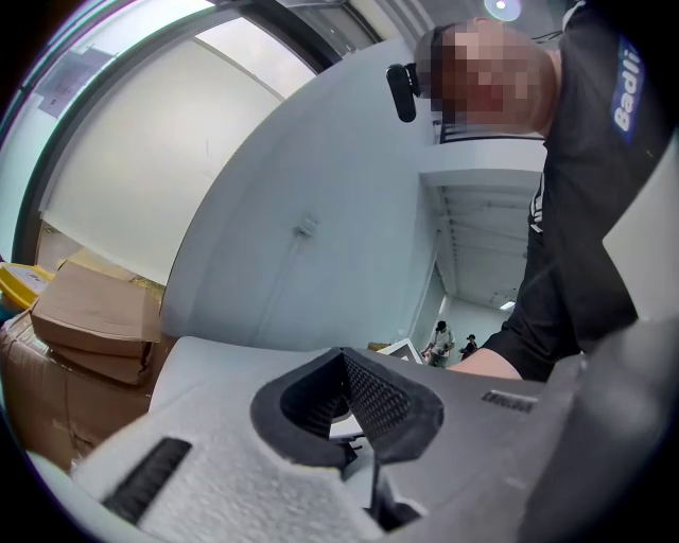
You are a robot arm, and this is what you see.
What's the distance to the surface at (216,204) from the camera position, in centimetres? Close to 38.3 centimetres.
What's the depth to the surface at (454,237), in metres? That's 2.319 metres.
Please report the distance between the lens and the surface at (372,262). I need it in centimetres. About 102.7 centimetres from the camera.
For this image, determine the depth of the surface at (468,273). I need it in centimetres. 298.3 centimetres, roughly.
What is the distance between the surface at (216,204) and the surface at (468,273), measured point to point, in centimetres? About 412.7 centimetres.
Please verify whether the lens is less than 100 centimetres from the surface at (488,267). no
